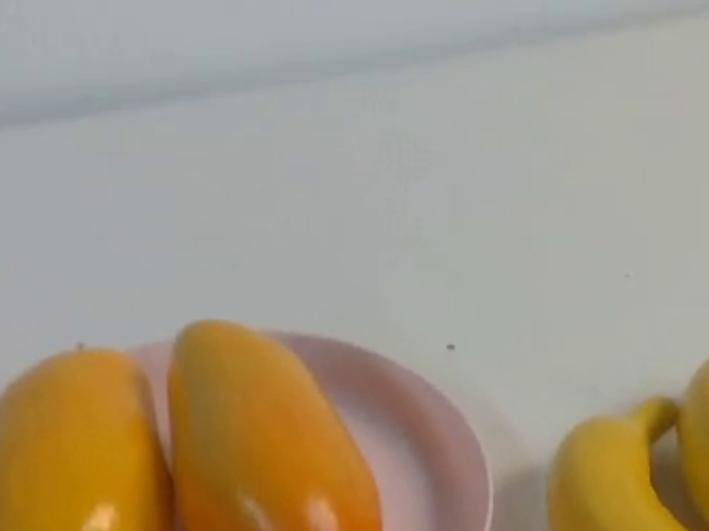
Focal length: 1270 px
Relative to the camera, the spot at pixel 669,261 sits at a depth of 563 millimeters.
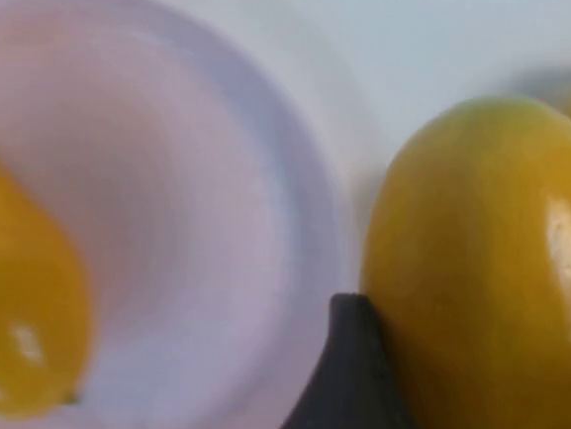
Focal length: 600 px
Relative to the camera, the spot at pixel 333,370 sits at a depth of 82 millimeters.
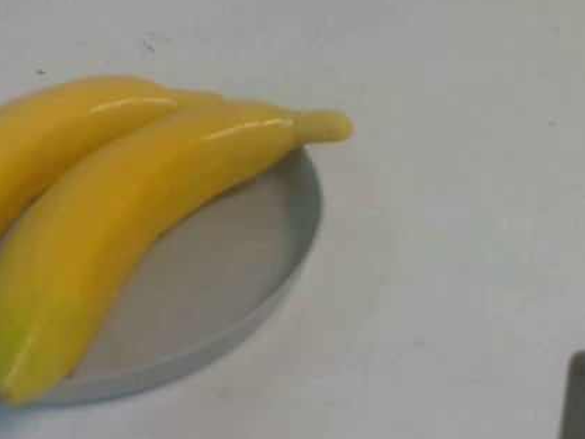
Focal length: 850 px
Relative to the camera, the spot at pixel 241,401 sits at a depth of 293 millimeters.
